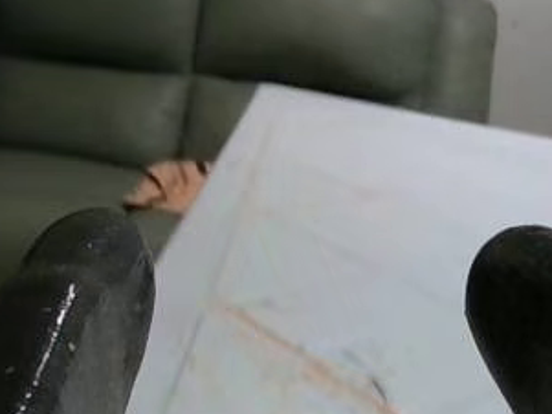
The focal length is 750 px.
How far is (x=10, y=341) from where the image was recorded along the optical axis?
2.67 inches

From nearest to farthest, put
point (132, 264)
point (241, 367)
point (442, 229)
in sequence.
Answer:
point (132, 264) → point (241, 367) → point (442, 229)

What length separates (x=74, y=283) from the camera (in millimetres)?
77

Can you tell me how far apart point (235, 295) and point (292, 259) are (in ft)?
0.220

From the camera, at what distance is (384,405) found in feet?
1.030

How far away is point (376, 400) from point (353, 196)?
28.6cm

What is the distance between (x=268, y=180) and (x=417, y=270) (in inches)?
6.66

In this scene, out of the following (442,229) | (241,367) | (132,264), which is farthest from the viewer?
(442,229)

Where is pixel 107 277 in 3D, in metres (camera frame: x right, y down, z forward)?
(-0.018, 0.008, 0.081)

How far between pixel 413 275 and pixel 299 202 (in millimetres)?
126

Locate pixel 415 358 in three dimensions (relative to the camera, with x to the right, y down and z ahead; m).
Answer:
(0.066, 0.072, 0.357)

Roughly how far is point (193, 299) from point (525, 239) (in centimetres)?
29.2

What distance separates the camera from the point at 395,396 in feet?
1.060

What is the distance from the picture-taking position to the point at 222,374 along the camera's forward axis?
0.317 m

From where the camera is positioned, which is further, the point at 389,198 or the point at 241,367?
the point at 389,198

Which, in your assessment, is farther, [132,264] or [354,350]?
[354,350]

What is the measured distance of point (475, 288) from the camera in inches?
4.07

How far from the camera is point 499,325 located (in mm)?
98

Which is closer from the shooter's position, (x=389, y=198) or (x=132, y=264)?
(x=132, y=264)

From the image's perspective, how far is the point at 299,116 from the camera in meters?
0.817

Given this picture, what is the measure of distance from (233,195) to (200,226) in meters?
0.072

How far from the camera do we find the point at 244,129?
0.730 metres

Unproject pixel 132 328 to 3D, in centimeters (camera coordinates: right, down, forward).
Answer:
(-1.8, 1.5, 9.1)
